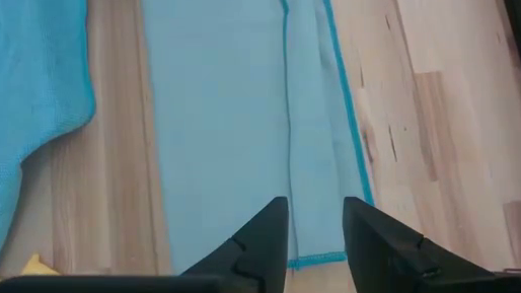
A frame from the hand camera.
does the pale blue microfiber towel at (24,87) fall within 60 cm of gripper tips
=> Yes
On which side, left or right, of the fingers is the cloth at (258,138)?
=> Left
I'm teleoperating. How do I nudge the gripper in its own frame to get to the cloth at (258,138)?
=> Left by 3.1 cm; down by 2.7 cm; forward by 15.7 cm
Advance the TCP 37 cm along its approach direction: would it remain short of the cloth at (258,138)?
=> No
